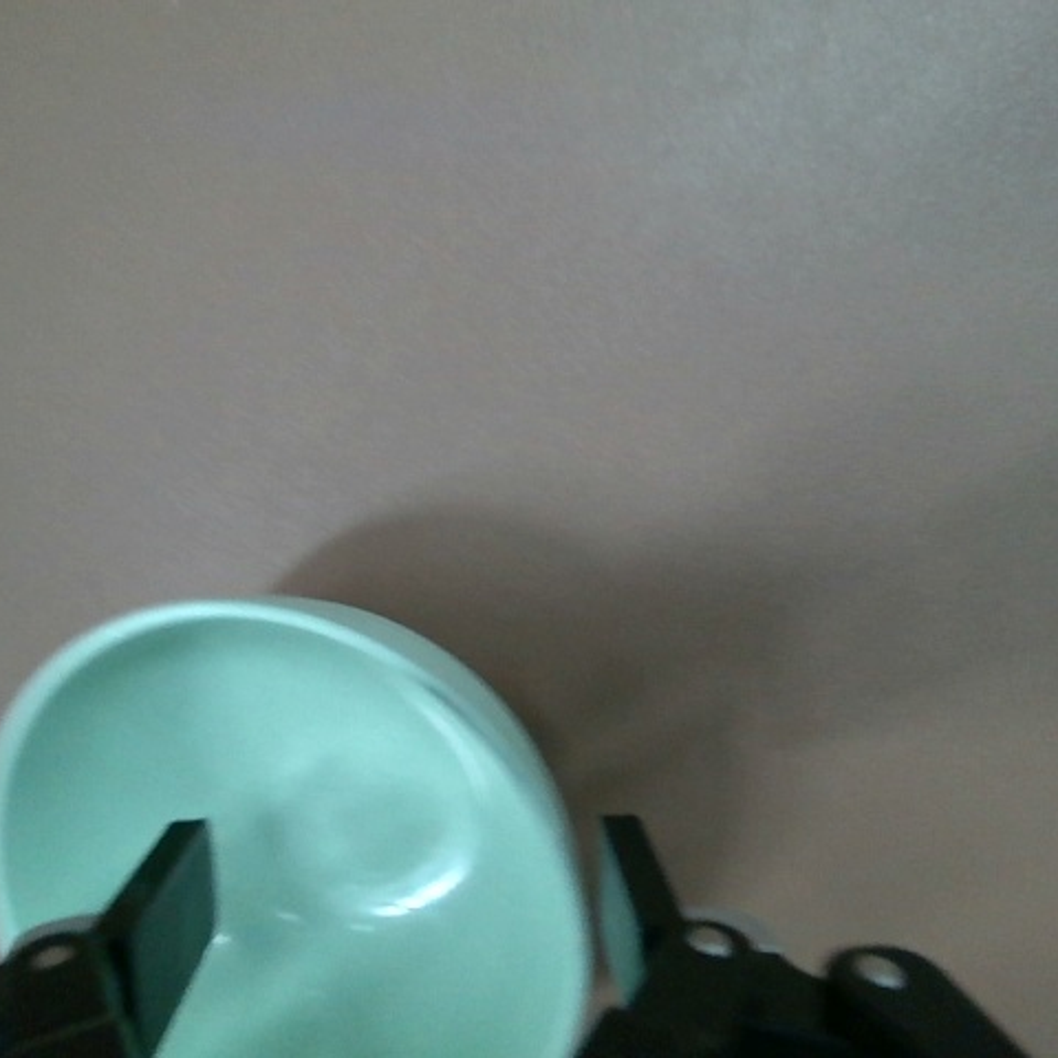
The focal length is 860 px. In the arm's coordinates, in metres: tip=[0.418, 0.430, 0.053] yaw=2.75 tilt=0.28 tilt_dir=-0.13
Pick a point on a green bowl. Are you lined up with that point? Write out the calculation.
Green bowl: pixel (402, 915)
Spot straight below the gripper: (456, 762)
Offset right in the image: about -0.014 m
Offset up in the image: about -0.040 m
Image right, in the arm's axes = (cos(yaw), sin(yaw)) = (cos(2.75), sin(2.75)) = (-0.924, 0.382)
Image up, in the arm's axes = (-sin(yaw), cos(yaw)) = (-0.382, -0.924)
Move = offset right * image right + offset up * image up = -0.014 * (-0.924, 0.382) + (-0.040) * (-0.382, -0.924) = (0.028, 0.032) m
New position = tip + move = (0.418, 0.430) + (0.028, 0.032) = (0.446, 0.462) m
Distance to move = sqrt(0.028^2 + 0.032^2) = 0.043 m
Lined up (within 0.02 m)? 0.043 >= 0.02, so no
